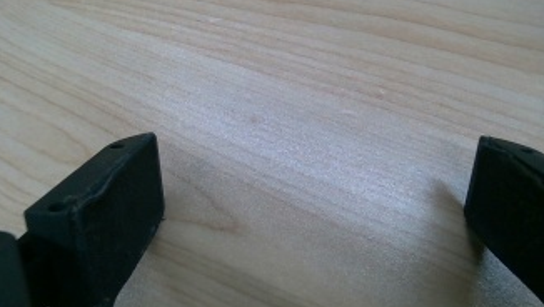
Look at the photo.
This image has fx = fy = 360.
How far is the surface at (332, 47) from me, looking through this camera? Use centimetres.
12.5cm
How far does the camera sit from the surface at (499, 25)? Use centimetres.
12.6cm
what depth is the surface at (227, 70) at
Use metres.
0.122m
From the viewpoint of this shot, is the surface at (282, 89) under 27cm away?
yes
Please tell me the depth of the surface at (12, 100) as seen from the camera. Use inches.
4.7in
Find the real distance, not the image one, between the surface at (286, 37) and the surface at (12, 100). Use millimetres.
93mm
